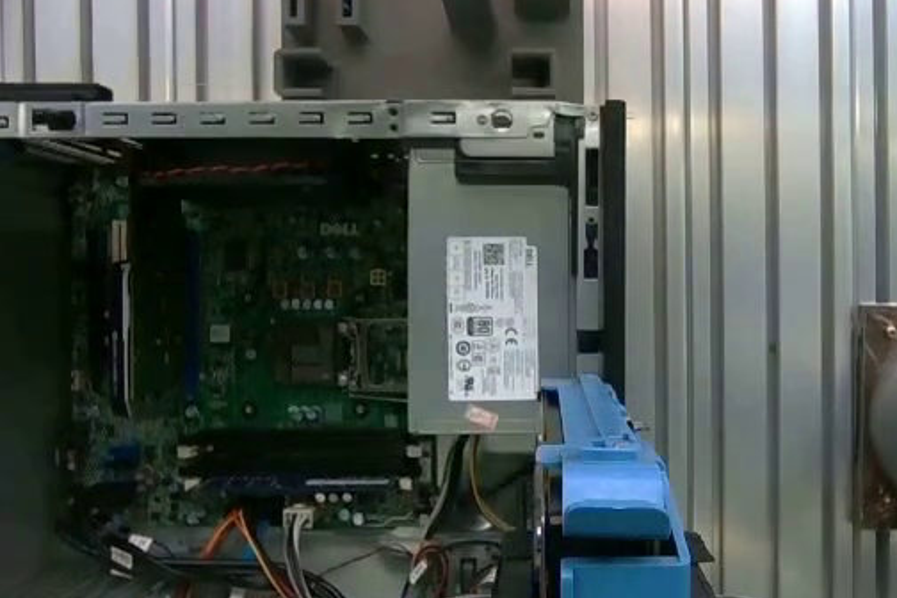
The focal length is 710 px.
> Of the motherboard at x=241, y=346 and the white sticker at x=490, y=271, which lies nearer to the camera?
The white sticker is the nearer one.
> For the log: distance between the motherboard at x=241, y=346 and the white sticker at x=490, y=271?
23.1 cm or so.
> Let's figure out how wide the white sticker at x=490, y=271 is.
The white sticker at x=490, y=271: about 4.2 cm.
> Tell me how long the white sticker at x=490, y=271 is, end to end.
I'd put the white sticker at x=490, y=271 at 7.7 cm.
